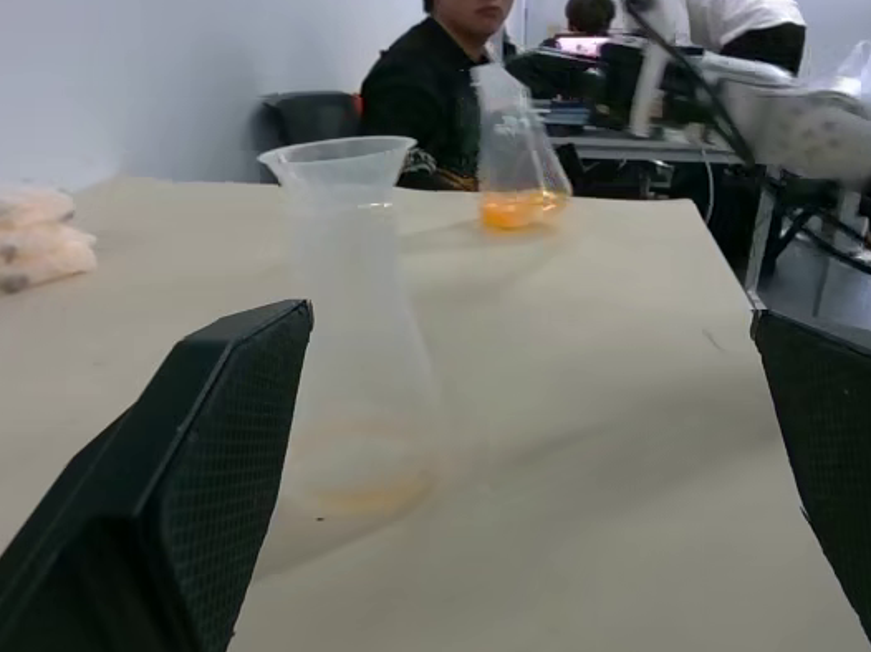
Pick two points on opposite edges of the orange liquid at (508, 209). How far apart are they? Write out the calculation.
Real size ≈ 7.6 cm
Endpoints: (480, 211), (558, 208)
Size in the image = √((558 − 480)² + (211 − 208)²) = 78 px
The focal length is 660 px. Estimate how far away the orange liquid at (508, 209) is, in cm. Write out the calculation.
Distance from the camera = focal length × real size / size in the image = 660 × 7.6 / 78 = 64.3 cm
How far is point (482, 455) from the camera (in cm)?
29.2
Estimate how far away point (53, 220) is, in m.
0.545
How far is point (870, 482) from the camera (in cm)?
7.1
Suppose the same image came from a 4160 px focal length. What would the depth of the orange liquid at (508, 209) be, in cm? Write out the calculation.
Distance from the camera = focal length × real size / size in the image = 4160 × 7.6 / 78 = 405.3 cm
